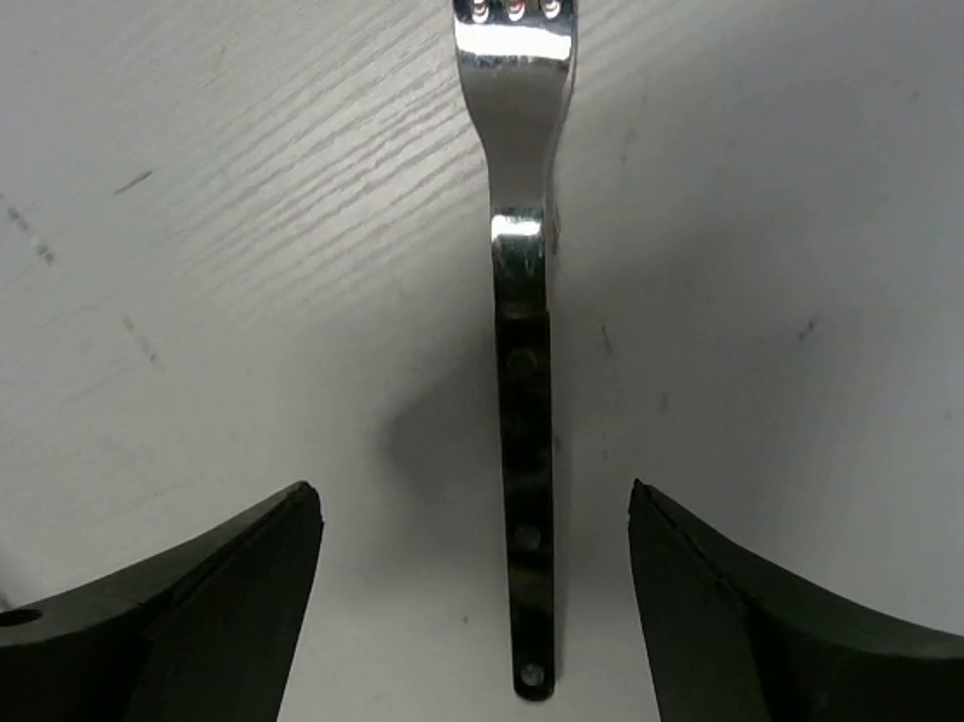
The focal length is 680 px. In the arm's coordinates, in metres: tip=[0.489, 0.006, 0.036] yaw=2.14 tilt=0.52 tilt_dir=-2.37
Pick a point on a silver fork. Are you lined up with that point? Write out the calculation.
Silver fork: at (514, 44)
Spot straight below the gripper: (488, 455)
Gap right in the picture: about 0.005 m
Gap up in the picture: about 0.092 m
Picture right, in the arm's axes = (cos(yaw), sin(yaw)) = (cos(2.14), sin(2.14)) = (-0.539, 0.842)
Picture up, in the arm's axes = (-sin(yaw), cos(yaw)) = (-0.842, -0.539)
Move = gap right * picture right + gap up * picture up = 0.005 * (-0.539, 0.842) + 0.092 * (-0.842, -0.539) = (-0.080, -0.045) m
Goal = tip + move = (0.489, 0.006) + (-0.080, -0.045) = (0.409, -0.039) m
Length of the move = sqrt((-0.080)^2 + (-0.045)^2) = 0.092 m
Lined up (within 0.02 m)? 0.092 >= 0.02, so no
